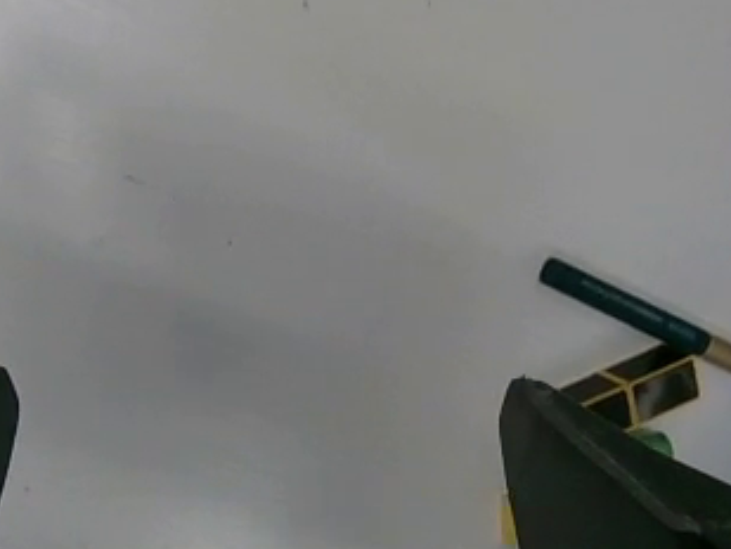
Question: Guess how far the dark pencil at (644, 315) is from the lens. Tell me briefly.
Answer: Somewhere near 43.3 cm.

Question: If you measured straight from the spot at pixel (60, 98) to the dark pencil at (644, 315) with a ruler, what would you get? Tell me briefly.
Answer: Straight line: 27.1 cm.

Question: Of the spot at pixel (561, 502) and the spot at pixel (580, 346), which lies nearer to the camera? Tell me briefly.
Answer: Pretty sure it's the spot at pixel (561, 502).

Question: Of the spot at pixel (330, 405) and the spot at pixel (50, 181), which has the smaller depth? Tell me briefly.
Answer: Pretty sure it's the spot at pixel (50, 181).

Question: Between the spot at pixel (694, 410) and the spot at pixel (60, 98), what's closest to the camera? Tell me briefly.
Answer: The nearer one is the spot at pixel (60, 98).

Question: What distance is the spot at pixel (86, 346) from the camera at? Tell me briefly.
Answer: 35.4 cm from the camera.

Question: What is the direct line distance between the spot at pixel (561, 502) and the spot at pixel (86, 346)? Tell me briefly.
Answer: Roughly 26.6 cm.

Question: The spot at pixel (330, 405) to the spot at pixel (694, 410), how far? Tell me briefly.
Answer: Roughly 18.9 cm.

